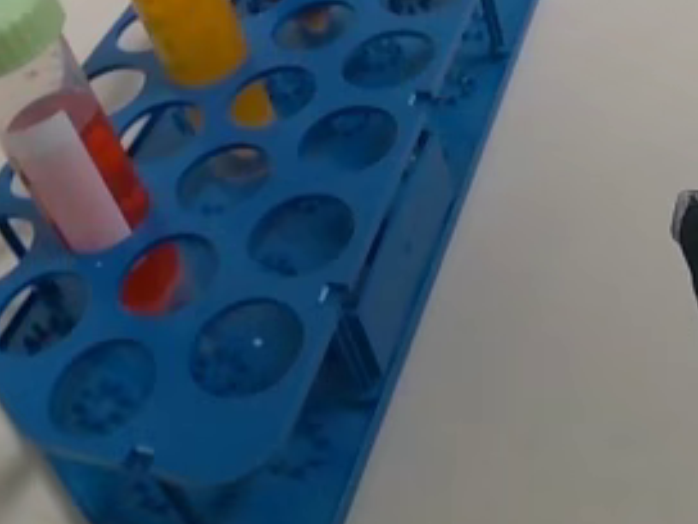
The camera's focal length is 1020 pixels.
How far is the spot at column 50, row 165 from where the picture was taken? 246 mm
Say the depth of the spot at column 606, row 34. 338 mm
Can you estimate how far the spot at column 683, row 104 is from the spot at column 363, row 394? 133 mm
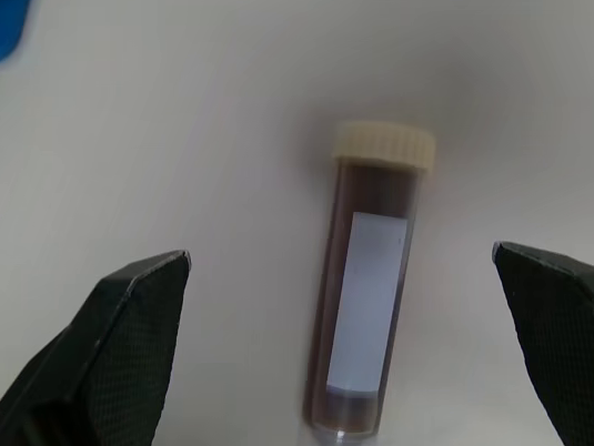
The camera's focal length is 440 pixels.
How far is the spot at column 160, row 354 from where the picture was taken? 81 mm
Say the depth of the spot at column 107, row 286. 72 mm
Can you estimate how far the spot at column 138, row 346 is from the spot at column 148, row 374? 7 mm
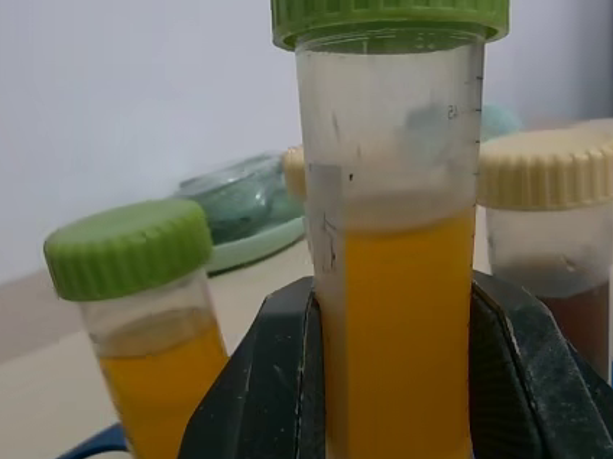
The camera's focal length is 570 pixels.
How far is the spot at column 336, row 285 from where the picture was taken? 80 mm
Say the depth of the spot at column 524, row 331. 71 mm
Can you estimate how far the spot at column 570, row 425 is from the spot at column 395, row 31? 50 mm
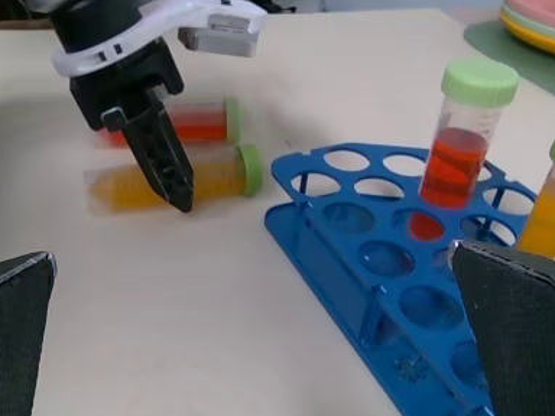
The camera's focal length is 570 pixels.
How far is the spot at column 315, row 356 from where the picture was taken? 286 mm
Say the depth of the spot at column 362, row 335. 286 mm
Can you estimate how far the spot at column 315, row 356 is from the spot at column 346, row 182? 105 mm
